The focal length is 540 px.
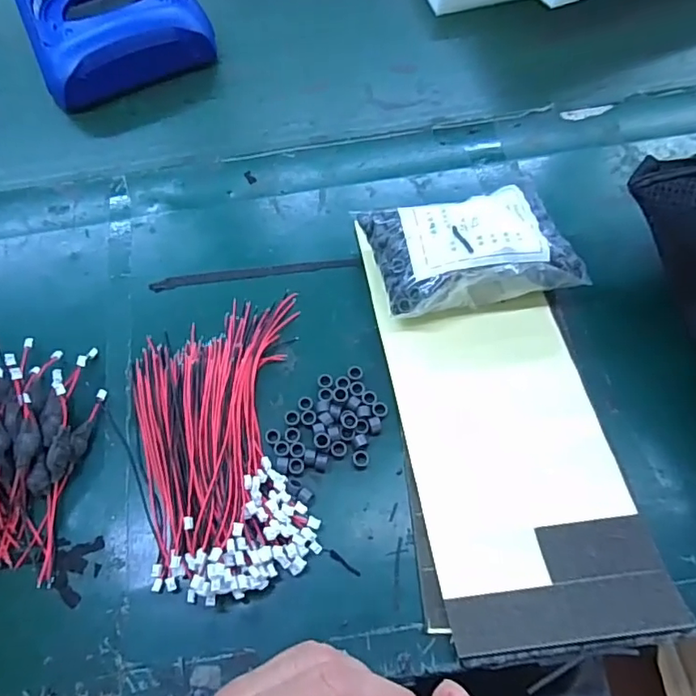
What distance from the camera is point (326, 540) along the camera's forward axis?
1.071 ft

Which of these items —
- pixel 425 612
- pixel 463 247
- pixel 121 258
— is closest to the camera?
pixel 425 612

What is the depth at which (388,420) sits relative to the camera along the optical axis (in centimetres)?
36.1

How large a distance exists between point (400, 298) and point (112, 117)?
1.126 ft

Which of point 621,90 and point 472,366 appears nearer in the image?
point 472,366

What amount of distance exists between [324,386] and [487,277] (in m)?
0.128

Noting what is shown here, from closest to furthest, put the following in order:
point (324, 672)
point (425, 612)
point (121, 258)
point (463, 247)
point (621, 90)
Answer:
1. point (324, 672)
2. point (425, 612)
3. point (463, 247)
4. point (121, 258)
5. point (621, 90)

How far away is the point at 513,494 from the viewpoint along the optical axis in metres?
0.344

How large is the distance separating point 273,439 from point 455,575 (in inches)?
5.14

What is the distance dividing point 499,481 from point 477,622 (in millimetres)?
81

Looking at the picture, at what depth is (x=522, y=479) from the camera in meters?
0.349

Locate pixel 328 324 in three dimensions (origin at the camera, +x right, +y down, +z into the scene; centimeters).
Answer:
(-1.6, -1.7, 39.2)

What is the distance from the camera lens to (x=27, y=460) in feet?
1.039

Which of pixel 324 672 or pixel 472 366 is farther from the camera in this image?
pixel 472 366

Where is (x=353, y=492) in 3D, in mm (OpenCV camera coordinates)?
(1, 89, 343)

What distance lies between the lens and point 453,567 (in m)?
0.319

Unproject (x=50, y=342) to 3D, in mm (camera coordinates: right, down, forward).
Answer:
(-216, -4, 369)

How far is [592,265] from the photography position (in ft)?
1.414

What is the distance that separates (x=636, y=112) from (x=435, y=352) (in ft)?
0.990

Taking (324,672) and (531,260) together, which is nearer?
(324,672)

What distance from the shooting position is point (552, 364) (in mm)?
383

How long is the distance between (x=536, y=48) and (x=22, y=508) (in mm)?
593

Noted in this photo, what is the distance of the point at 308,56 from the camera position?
530 mm
